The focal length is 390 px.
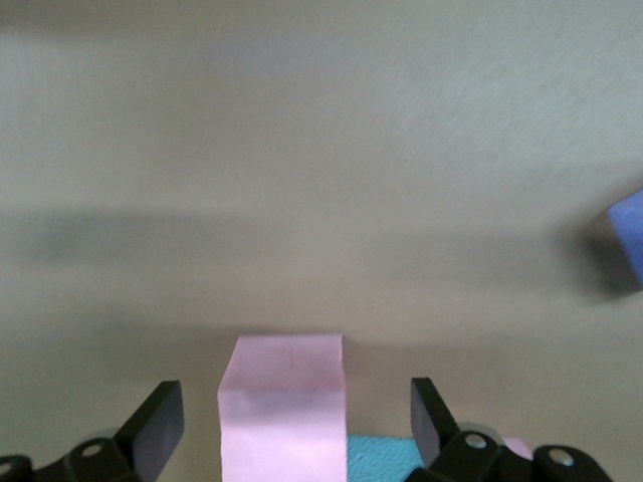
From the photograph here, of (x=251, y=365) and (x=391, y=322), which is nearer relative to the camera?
(x=251, y=365)

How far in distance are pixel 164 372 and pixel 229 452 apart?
83 millimetres

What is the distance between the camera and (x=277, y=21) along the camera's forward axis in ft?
0.68

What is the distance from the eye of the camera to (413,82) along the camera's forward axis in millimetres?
212

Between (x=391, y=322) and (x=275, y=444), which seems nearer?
(x=275, y=444)

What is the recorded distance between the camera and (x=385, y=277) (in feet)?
0.77

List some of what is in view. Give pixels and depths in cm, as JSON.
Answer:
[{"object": "light blue block", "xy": [381, 456], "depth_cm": 23.8}, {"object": "pink block", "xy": [283, 401], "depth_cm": 18.6}]

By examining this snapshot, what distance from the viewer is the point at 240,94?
0.703 ft

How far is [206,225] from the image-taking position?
0.23 m

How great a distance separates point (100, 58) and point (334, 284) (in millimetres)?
182

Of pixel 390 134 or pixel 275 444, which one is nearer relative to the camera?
pixel 275 444

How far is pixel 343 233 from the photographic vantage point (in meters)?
0.23

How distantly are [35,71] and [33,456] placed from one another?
248mm

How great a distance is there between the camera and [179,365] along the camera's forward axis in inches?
9.75

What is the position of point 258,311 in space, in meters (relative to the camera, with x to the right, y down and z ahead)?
(-0.040, 0.043, 0.239)

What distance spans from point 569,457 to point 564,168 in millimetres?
176

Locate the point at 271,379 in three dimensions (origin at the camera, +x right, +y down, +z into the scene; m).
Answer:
(-0.026, 0.068, 0.193)

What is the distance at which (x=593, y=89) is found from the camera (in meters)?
0.21
